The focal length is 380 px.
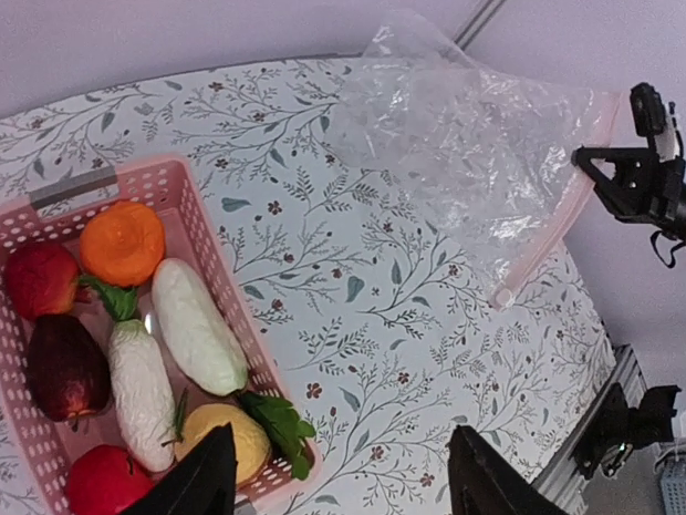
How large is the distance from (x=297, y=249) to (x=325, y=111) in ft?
0.71

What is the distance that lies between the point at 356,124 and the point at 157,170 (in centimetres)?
27.8

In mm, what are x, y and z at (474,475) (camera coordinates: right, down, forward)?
(30, 50, 73)

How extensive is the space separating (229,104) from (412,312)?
0.34 m

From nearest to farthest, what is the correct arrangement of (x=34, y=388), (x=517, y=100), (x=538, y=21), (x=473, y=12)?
1. (x=34, y=388)
2. (x=517, y=100)
3. (x=538, y=21)
4. (x=473, y=12)

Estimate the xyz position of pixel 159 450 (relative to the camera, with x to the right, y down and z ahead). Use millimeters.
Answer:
(-144, 152, 247)

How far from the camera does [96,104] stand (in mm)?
366

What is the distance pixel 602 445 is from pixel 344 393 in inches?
18.43

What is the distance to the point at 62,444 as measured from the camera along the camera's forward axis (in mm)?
238

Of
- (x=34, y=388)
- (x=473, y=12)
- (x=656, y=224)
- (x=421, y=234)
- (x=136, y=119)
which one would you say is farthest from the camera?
(x=473, y=12)

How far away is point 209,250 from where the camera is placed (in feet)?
0.99

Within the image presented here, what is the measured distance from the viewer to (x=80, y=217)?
28.4 centimetres

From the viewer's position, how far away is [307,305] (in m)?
0.39

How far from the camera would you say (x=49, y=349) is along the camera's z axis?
22.0 centimetres

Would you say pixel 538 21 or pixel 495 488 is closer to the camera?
pixel 495 488

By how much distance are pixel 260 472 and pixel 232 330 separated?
0.12 metres

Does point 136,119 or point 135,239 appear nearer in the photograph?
point 135,239

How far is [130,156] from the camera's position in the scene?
36.4 cm

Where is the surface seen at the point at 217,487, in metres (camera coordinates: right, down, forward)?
(-0.031, 0.057, 0.077)

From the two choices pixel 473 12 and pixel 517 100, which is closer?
pixel 517 100

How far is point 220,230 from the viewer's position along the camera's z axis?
37.9 centimetres

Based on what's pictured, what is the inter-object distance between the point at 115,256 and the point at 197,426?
0.15 metres

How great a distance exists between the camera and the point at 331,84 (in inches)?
20.70
